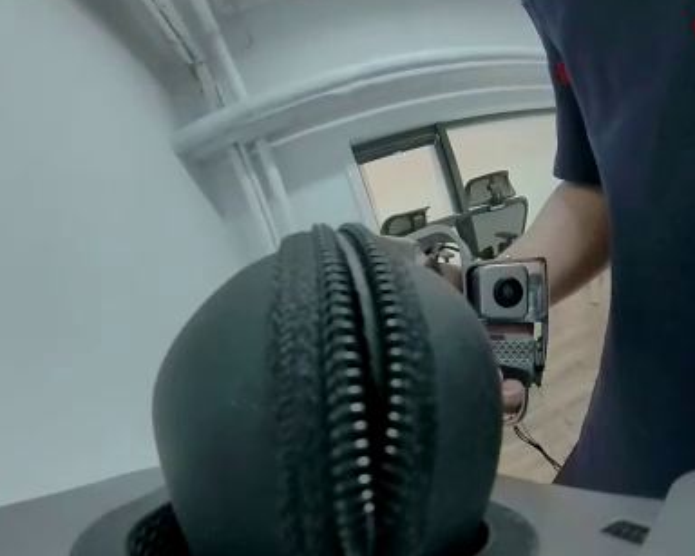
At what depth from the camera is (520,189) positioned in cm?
273.2

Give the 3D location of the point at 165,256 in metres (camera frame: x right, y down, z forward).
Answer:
(-0.762, -0.115, 1.015)

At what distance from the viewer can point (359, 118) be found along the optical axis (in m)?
2.24

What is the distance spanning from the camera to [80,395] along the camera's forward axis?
0.39 metres

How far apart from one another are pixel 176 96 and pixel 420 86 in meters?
1.84

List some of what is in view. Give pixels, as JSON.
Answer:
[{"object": "case", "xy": [234, 406]}]

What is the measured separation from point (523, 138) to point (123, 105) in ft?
11.40

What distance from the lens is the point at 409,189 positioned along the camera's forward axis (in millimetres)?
2621

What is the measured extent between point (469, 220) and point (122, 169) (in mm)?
1880

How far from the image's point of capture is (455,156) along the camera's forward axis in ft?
8.40

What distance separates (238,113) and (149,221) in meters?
1.01

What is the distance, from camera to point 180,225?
126.6cm

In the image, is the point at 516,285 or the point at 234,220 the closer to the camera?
the point at 516,285

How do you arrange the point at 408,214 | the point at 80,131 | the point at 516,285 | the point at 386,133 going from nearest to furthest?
the point at 516,285 < the point at 80,131 < the point at 408,214 < the point at 386,133

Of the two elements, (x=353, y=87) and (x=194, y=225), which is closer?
(x=194, y=225)

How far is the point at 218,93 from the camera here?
1734mm

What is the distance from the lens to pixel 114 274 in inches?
25.94

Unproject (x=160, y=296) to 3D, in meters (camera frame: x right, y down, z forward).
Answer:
(-0.687, 0.048, 0.869)
